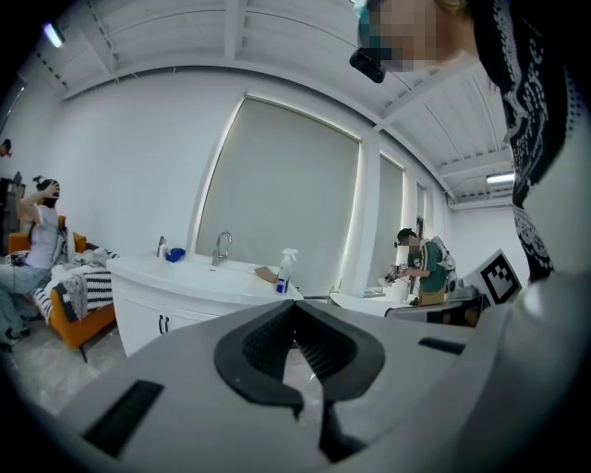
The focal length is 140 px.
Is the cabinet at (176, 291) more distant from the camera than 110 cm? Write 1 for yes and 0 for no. 0
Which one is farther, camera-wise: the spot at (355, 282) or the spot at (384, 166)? That's the spot at (384, 166).
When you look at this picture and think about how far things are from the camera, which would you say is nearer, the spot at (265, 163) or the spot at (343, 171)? The spot at (265, 163) is nearer.
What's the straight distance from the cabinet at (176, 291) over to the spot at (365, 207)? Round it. roughly 174 cm
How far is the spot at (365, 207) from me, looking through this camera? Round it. That's 148 cm.
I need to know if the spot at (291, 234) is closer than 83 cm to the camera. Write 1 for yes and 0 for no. 0
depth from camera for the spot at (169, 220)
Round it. Somewhere near 86 cm.
